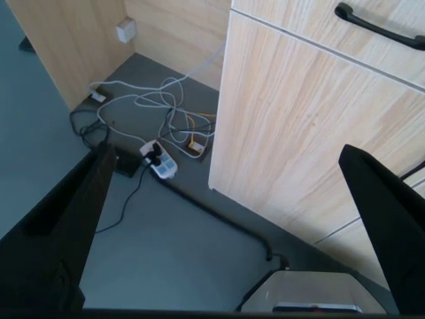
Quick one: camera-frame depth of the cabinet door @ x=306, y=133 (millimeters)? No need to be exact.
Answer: 609mm
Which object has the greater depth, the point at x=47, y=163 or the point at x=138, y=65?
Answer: The point at x=138, y=65
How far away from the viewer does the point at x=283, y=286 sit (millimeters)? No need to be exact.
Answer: 751mm
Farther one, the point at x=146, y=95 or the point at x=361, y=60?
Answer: The point at x=146, y=95
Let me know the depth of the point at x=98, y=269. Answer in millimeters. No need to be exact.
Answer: 955mm
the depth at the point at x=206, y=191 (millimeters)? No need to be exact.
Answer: 1100mm
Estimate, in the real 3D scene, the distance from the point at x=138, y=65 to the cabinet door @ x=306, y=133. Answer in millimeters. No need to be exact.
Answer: 982mm
